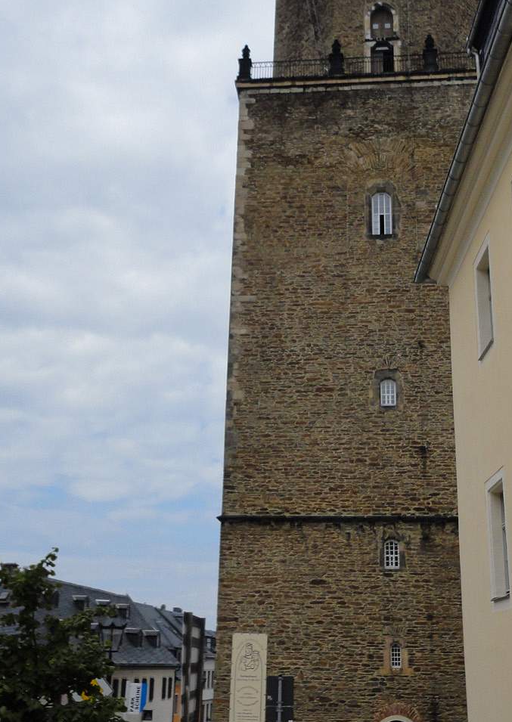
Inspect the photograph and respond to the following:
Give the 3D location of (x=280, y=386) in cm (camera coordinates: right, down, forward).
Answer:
(66, 66, 2556)

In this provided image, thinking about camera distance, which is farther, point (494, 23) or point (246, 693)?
point (246, 693)

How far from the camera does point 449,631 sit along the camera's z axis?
23300 millimetres

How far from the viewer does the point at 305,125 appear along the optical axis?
91.6 ft

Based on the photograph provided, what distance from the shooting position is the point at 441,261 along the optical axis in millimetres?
13609

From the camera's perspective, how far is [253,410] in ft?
83.4

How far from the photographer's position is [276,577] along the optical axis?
23866 mm

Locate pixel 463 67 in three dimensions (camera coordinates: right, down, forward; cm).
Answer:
(599, -849, 2789)

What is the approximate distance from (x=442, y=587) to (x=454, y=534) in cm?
131

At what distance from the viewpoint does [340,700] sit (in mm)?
22990

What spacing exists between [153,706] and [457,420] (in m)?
50.9

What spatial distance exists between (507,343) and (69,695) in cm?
546

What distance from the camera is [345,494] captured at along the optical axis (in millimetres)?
24428

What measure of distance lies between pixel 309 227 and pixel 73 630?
18.9 m

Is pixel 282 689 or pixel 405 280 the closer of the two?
pixel 282 689

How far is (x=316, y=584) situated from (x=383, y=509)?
97.1 inches

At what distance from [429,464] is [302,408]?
3543mm

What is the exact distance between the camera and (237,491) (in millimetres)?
24689

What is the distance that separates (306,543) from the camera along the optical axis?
948 inches

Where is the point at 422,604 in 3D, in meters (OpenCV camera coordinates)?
(3.99, 5.81, 23.47)

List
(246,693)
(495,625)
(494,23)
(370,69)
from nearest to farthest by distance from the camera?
(494,23) < (495,625) < (246,693) < (370,69)

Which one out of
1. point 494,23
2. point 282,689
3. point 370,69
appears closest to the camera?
point 494,23
